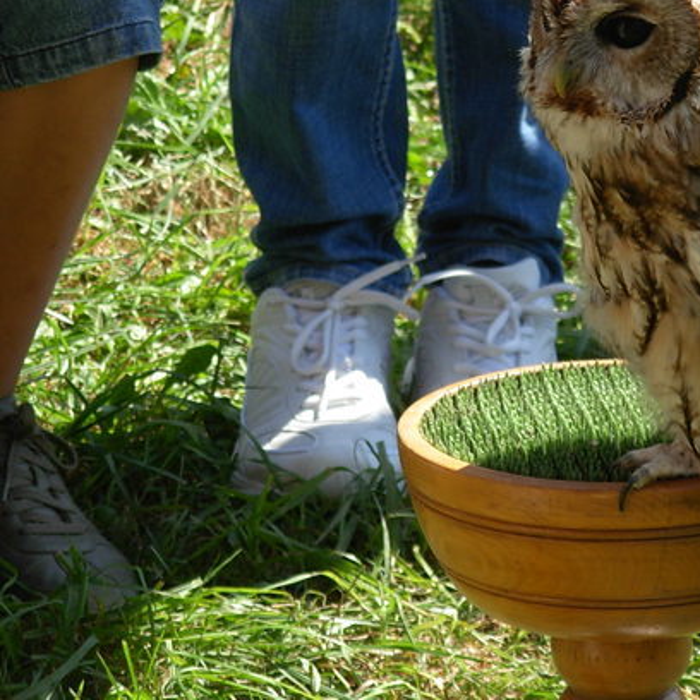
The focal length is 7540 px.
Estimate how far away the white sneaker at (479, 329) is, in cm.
413.3
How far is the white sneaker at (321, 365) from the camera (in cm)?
410.3
